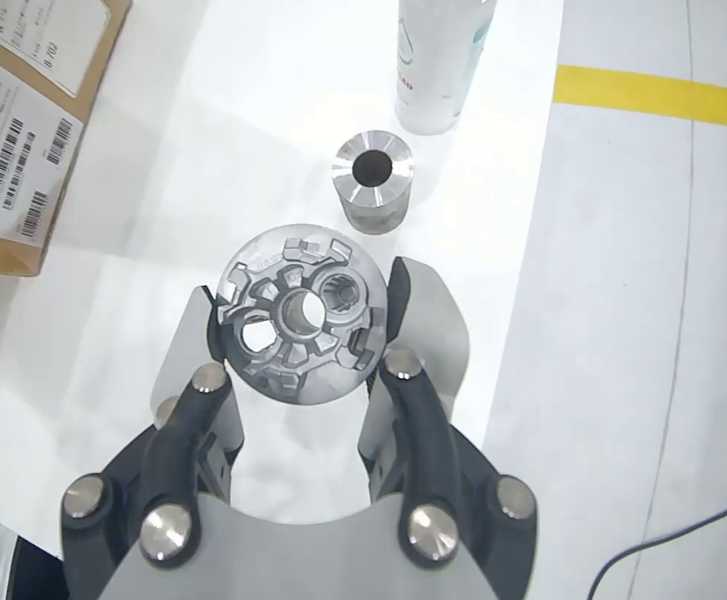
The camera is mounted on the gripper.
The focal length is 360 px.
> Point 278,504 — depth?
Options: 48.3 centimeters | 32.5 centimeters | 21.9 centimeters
21.9 centimeters
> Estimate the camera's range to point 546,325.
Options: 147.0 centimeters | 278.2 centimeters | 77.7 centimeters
77.7 centimeters
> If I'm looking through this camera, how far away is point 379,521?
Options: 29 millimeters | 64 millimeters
64 millimeters
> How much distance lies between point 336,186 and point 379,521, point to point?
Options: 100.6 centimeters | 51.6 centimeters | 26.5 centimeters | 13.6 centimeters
13.6 centimeters
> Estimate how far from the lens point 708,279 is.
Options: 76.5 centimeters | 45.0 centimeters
76.5 centimeters
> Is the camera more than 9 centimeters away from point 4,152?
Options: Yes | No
Yes
